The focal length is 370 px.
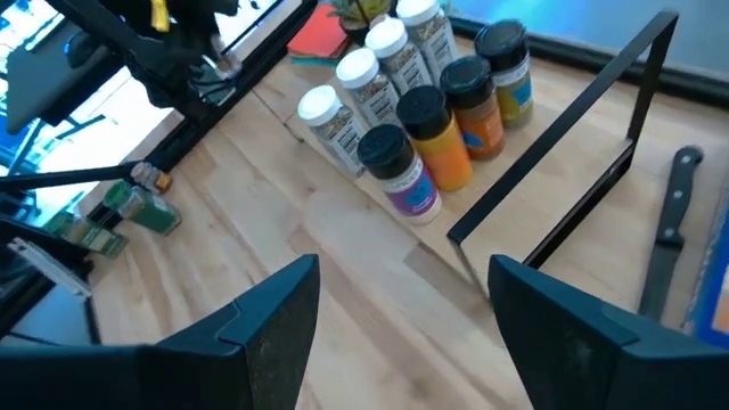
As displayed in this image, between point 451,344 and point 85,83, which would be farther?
point 85,83

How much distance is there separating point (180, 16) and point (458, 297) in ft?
1.68

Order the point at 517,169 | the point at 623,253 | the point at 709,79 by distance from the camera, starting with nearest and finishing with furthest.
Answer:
the point at 517,169, the point at 623,253, the point at 709,79

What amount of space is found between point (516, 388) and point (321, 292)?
0.771 feet

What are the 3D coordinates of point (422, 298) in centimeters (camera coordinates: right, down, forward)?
(5.4, 9.8, 39.5)

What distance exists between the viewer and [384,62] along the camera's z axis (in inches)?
15.45

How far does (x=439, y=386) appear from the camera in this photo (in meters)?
0.35

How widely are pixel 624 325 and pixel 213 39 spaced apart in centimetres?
60.6

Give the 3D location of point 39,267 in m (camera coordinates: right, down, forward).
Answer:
(-0.572, 0.103, 0.628)

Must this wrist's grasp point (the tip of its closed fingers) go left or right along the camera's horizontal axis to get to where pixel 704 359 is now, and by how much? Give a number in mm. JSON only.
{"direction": "right", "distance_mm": 30}

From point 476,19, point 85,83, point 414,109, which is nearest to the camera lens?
point 414,109

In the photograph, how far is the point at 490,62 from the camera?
32.2 cm

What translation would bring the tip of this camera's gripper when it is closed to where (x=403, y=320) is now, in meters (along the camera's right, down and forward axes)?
(0.024, 0.102, 0.283)

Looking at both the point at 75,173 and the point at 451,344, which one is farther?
the point at 75,173

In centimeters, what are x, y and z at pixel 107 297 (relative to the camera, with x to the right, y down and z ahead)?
(-45.0, 15.4, 62.3)

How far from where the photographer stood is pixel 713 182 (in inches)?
13.11

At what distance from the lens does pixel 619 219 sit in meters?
0.35

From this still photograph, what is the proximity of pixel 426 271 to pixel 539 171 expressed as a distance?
0.512 ft

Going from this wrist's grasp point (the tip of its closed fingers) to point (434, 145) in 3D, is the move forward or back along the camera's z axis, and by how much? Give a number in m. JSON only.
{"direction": "forward", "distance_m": 0.216}

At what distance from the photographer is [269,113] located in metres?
0.68

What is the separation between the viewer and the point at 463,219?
21.8 centimetres

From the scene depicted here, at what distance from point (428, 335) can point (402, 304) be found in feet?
0.14

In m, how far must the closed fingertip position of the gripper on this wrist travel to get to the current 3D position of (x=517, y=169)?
0.14

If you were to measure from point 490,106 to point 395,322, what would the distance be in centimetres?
23.8

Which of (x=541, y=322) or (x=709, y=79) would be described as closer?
(x=541, y=322)

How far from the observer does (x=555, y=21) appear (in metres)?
0.50

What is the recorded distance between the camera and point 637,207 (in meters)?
0.35
